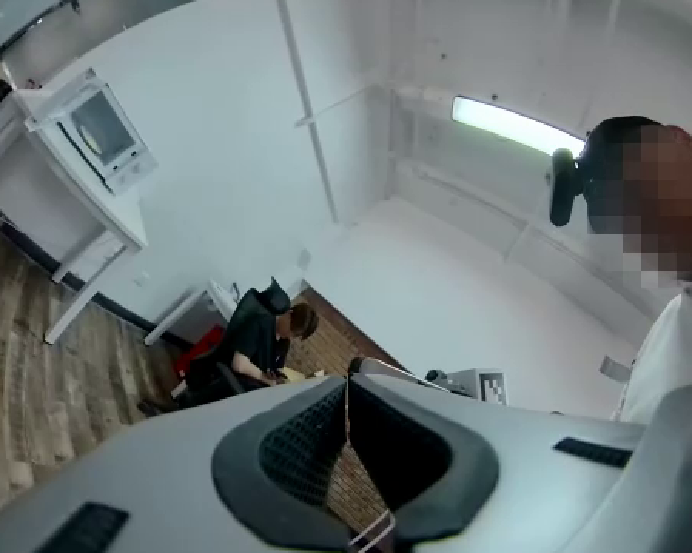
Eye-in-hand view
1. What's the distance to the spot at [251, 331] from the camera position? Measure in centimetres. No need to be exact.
Around 136 centimetres.
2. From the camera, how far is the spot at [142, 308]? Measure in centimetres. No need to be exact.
Around 159 centimetres.
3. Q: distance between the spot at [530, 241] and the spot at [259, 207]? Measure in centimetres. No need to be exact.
Around 282 centimetres.
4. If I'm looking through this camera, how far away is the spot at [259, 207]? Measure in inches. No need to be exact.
Around 76 inches.
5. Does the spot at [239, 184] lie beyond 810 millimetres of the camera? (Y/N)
Y.
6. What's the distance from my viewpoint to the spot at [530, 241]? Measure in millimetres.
Around 2159 millimetres.
